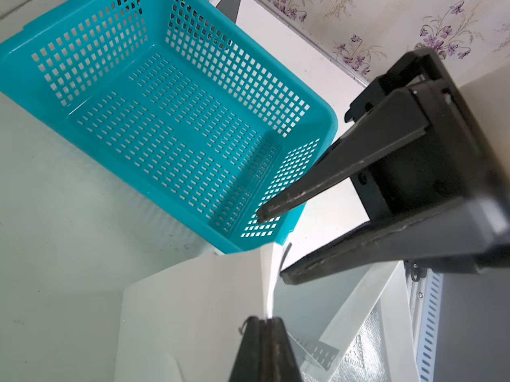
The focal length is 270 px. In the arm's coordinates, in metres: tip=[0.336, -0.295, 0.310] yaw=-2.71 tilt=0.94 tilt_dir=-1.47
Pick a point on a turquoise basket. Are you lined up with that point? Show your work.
Turquoise basket: pixel (132, 69)
Going straight down, the gripper lands at: (243, 324)
Offset right in the picture ≈ -0.099 m
Offset up in the picture ≈ 0.322 m
Picture right, in the arm's axes = (cos(yaw), sin(yaw)) = (cos(-2.71), sin(-2.71)) = (-0.908, -0.418)
Picture up, in the arm's axes = (-sin(yaw), cos(yaw)) = (0.418, -0.908)
Move = offset right · picture right + offset up · picture up = -0.099 · (-0.908, -0.418) + 0.322 · (0.418, -0.908) = (0.224, -0.251) m
New position = tip + move = (0.336, -0.295) + (0.224, -0.251) = (0.560, -0.546) m
Length of the move = √(0.224² + (-0.251)²) = 0.336 m
Lined up (within 0.02 m)? 0.336 ≥ 0.02, so no
